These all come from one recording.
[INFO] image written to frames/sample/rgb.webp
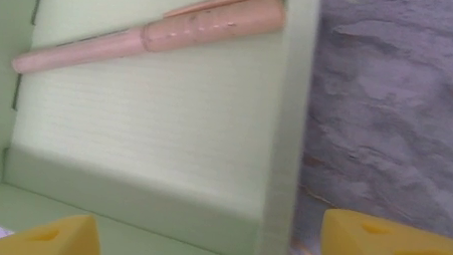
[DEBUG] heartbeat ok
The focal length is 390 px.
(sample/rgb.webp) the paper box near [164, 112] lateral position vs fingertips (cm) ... left by 2
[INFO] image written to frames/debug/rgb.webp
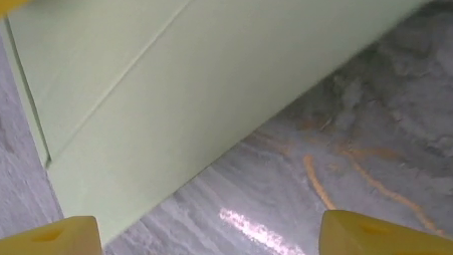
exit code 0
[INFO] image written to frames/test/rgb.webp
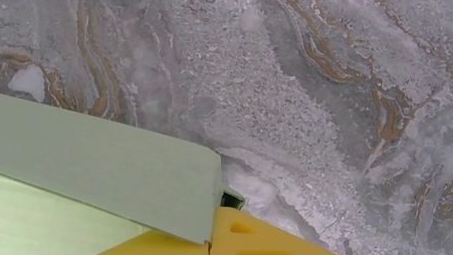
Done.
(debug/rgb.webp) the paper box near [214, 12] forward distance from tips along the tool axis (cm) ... 4
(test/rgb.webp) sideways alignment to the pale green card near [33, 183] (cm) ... left by 4
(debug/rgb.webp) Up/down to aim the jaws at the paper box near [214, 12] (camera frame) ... up
